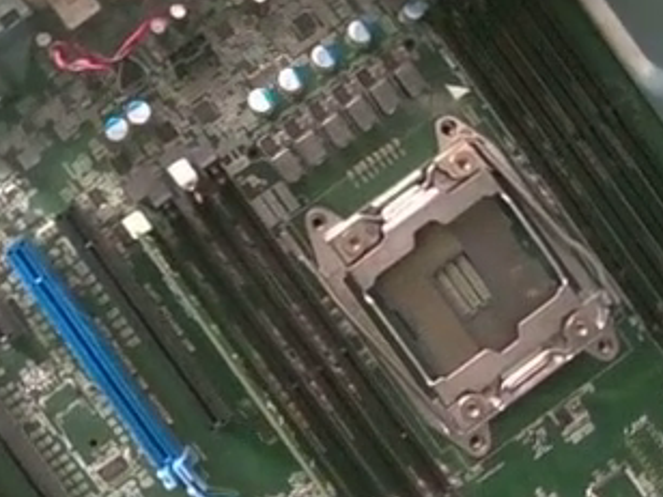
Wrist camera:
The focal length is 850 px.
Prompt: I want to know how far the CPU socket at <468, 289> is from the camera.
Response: Looking through the camera, the CPU socket at <468, 289> is about 298 millimeters away.

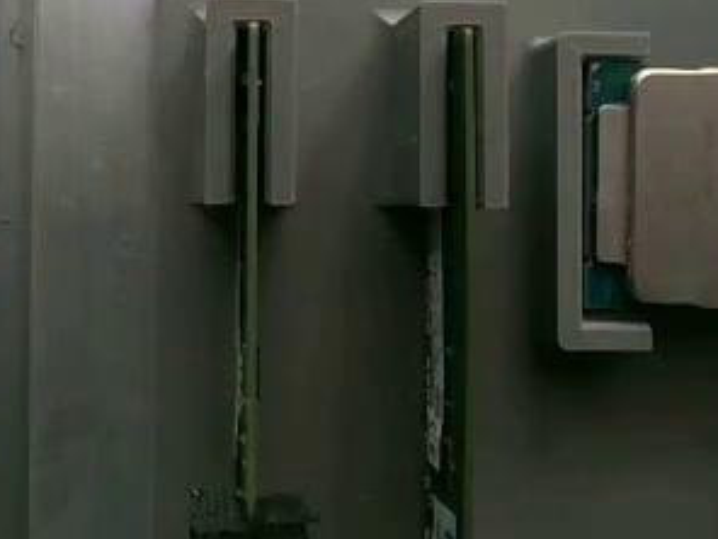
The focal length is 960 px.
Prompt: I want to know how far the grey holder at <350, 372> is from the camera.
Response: Looking through the camera, the grey holder at <350, 372> is about 186 millimeters away.

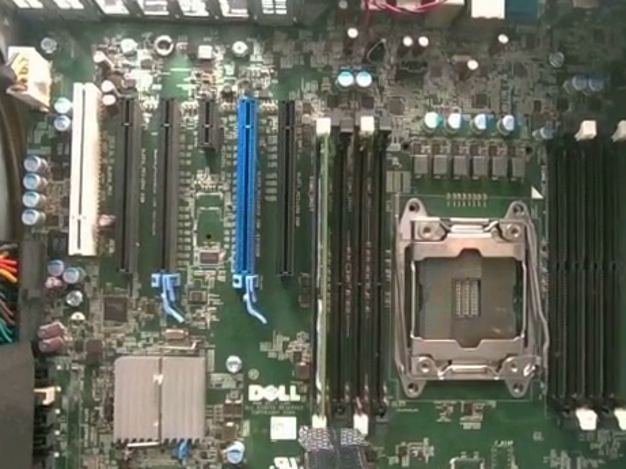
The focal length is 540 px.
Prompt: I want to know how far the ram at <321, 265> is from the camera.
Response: Looking through the camera, the ram at <321, 265> is about 275 millimeters away.

